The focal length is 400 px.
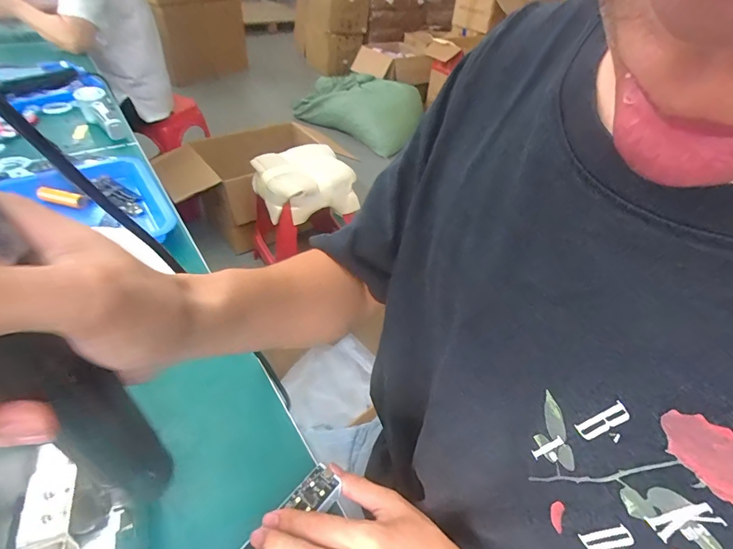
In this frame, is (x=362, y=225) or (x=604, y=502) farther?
(x=362, y=225)

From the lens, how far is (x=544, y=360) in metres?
0.221

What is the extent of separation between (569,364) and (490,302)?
0.058m

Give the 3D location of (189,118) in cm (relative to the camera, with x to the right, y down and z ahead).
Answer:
(-78.9, -69.5, 179.2)

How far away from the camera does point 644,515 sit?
0.183 metres

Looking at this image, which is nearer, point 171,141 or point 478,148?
point 478,148

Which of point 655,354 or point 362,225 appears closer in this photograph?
point 655,354

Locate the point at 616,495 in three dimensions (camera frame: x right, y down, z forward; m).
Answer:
(0.120, 0.106, 0.194)

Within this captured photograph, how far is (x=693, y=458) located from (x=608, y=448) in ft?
0.113

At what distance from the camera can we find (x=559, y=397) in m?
0.216

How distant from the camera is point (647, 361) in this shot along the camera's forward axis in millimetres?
175

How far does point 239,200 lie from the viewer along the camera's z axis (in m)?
1.588

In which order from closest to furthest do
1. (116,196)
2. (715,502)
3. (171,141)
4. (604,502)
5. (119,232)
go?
(715,502) < (604,502) < (119,232) < (116,196) < (171,141)

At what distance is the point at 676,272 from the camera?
0.532 ft

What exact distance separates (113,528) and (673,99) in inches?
13.85

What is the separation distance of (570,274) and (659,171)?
0.371 ft

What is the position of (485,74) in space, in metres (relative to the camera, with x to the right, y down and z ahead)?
(0.081, -0.135, 0.272)

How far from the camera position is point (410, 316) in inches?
13.39

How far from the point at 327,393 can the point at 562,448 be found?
950 millimetres

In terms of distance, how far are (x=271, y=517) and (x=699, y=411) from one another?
27.8 cm

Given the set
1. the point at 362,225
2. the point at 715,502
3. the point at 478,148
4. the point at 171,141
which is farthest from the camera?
the point at 171,141

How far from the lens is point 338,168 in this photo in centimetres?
138.3

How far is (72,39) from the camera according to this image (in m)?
1.232
